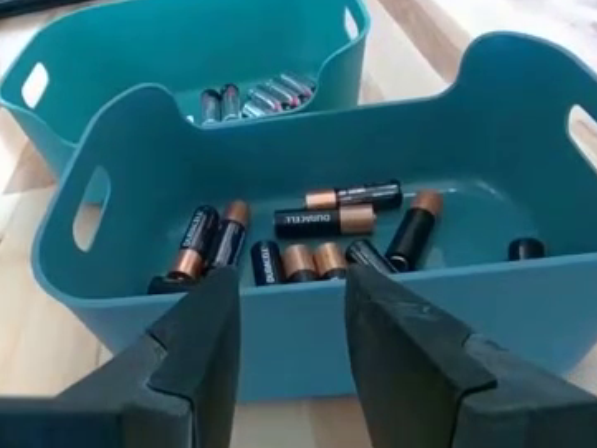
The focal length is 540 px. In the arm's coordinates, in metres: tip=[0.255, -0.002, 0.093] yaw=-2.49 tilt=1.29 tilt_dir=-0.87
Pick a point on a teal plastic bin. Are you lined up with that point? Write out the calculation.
Teal plastic bin: pixel (472, 142)
Where the gripper would land if lowered vertically: below the image
Gap right in the image ≈ 0.095 m
Gap up in the image ≈ 0.155 m
Image right, in the arm's axes = (cos(yaw), sin(yaw)) = (cos(-2.49), sin(-2.49)) = (-0.795, -0.606)
Image up, in the arm's axes = (-sin(yaw), cos(yaw)) = (0.606, -0.795)
Move = gap right × image right + gap up × image up = 0.095 × (-0.795, -0.606) + 0.155 × (0.606, -0.795) = (0.018, -0.181) m
Goal = tip + move = (0.255, -0.002) + (0.018, -0.181) = (0.273, -0.183) m
Distance to move = √(0.018² + (-0.181)²) = 0.182 m
Lined up (within 0.02 m)? 0.182 ≥ 0.02, so no
